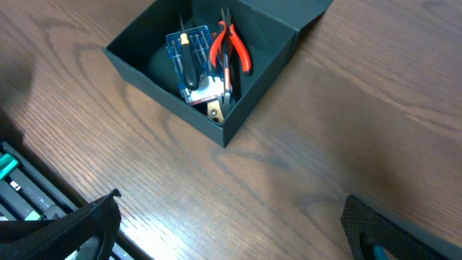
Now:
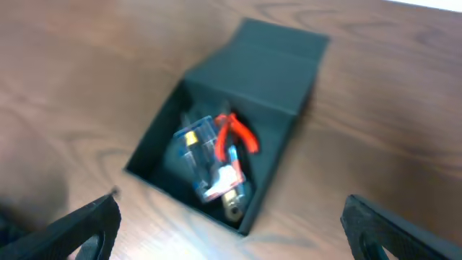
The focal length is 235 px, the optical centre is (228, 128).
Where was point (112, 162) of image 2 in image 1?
[90, 58]
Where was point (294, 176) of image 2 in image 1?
[281, 102]
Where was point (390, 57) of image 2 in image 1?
[395, 16]
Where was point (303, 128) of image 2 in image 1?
[299, 61]
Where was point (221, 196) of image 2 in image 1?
[206, 103]
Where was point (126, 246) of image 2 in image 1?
[91, 139]
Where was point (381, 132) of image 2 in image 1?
[372, 79]
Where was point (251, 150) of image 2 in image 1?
[243, 68]
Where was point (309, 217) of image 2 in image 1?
[288, 141]
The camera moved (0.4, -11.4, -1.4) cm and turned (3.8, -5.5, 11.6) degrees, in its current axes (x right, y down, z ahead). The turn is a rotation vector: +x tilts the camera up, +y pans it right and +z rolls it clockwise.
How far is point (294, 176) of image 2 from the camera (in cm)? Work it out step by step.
In image 1: (281, 102)
Lens distortion: small
With the camera's turn undone = (281, 102) rotated by (-3.8, 5.5, -11.6) degrees = (300, 105)
Shift in y = 105 - 176 = -71 px
Pixels from centre = 105 - 128 = -23 px
Depth = (focal length * move down - pixels from centre * move ahead) / shift = (235 * (-11.4) - (-23) * (-1.4)) / (-71) = (-2679 - 32.2) / (-71) = -2711.2 / (-71) = 38.2 cm
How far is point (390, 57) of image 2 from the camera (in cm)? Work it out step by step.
In image 1: (395, 16)
Lens distortion: small
With the camera's turn undone = (395, 16) rotated by (-3.8, 5.5, -11.6) degrees = (398, -7)
Shift in y = -7 - 57 = -64 px
Pixels from centre = -7 - 128 = -135 px
Depth = (focal length * move down - pixels from centre * move ahead) / shift = (235 * (-11.4) - (-135) * (-1.4)) / (-64) = (-2679 - 189) / (-64) = -2868 / (-64) = 44.8 cm
